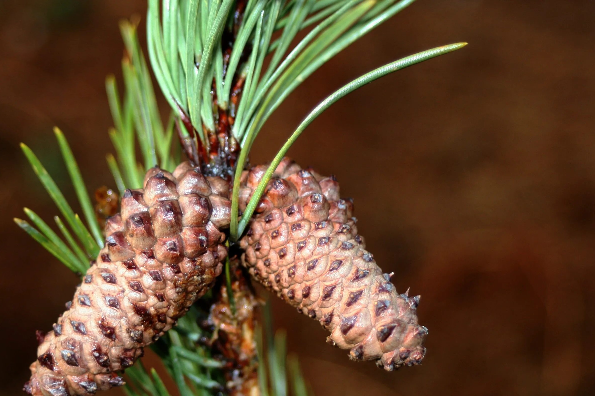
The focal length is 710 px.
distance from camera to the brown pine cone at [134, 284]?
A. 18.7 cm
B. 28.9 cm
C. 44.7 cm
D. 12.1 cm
D

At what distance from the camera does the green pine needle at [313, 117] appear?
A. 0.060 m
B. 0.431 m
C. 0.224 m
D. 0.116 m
D

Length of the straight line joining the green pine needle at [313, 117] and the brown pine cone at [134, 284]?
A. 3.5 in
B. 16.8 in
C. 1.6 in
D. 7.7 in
C

